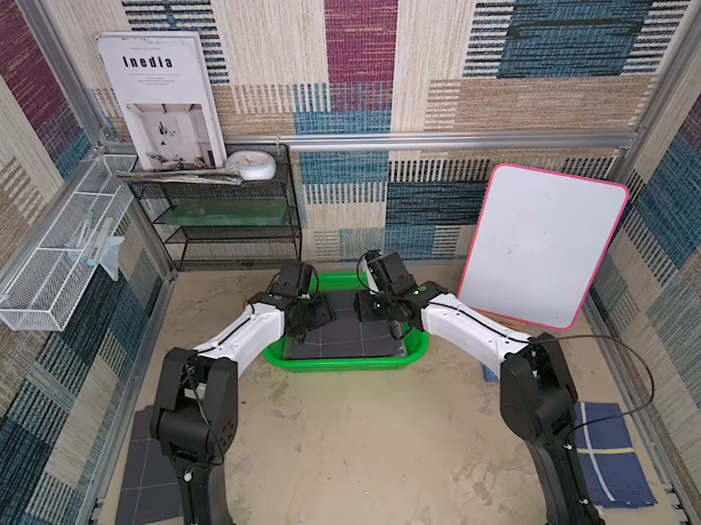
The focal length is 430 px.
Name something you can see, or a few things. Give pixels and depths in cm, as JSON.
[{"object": "black wire shelf", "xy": [252, 225], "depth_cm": 94.8}, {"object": "pink framed whiteboard", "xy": [543, 235], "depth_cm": 94.0}, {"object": "Inedia magazine", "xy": [176, 127], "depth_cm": 84.6}, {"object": "white round bowl", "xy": [251, 165], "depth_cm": 91.1}]
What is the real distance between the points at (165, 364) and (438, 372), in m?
0.653
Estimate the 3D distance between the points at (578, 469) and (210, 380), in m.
0.534
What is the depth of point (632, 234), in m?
1.019
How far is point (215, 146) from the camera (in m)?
0.868
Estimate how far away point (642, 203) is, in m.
0.978
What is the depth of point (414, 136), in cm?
97.4
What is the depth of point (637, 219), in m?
0.996
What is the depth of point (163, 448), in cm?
54.4
